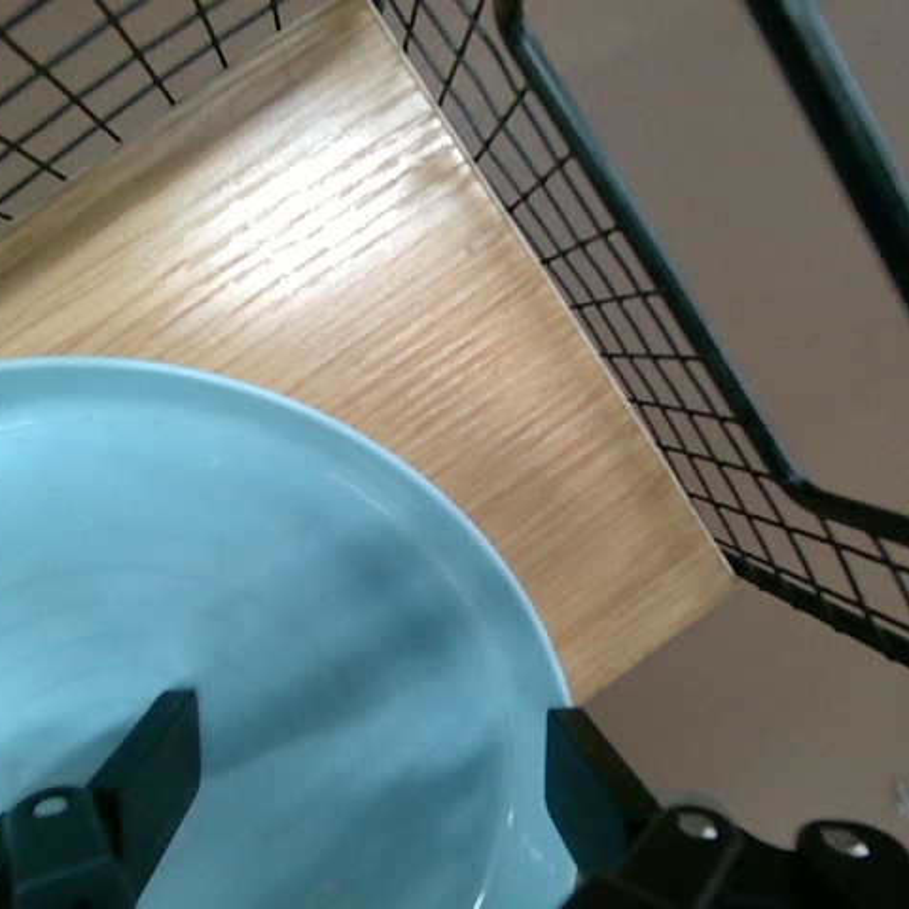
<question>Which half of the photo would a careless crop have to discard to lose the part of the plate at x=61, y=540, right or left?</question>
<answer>Left.</answer>
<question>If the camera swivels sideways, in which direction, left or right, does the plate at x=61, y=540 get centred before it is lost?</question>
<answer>Left.</answer>
